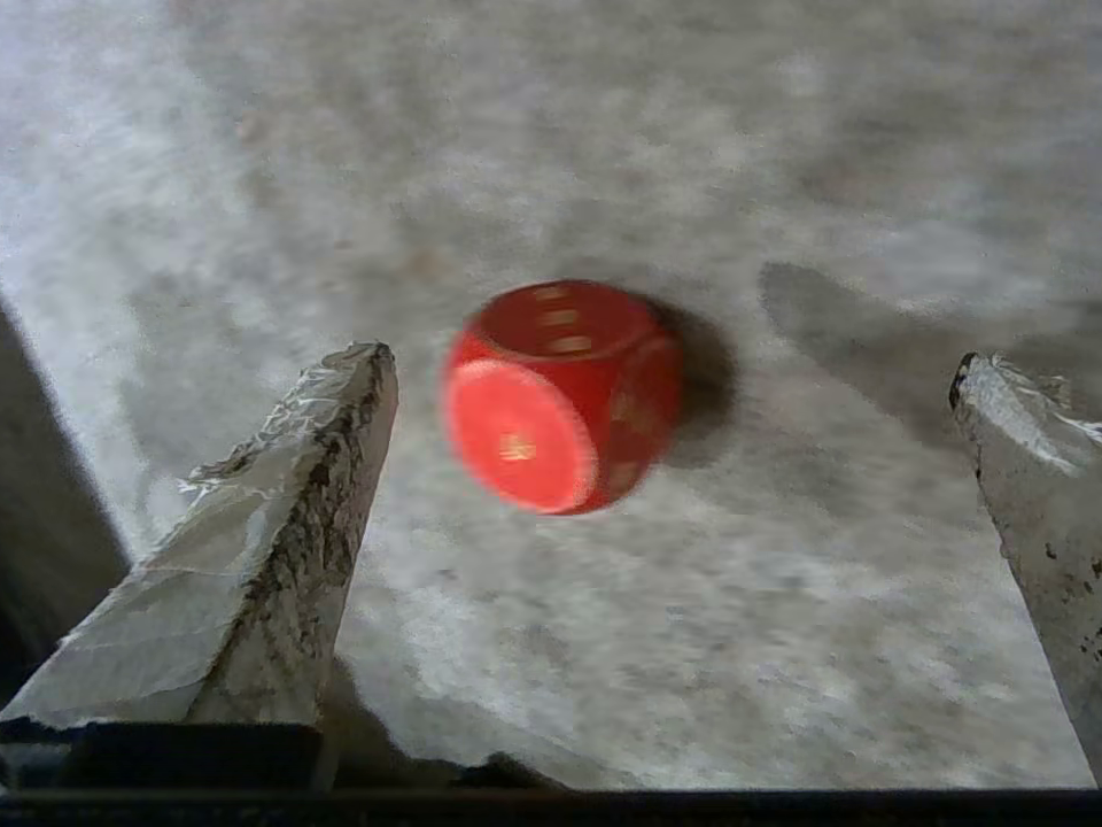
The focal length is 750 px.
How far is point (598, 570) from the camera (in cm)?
28.1
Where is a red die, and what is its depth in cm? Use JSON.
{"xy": [561, 393], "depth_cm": 17.7}
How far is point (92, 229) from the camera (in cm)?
32.8
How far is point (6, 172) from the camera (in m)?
0.337
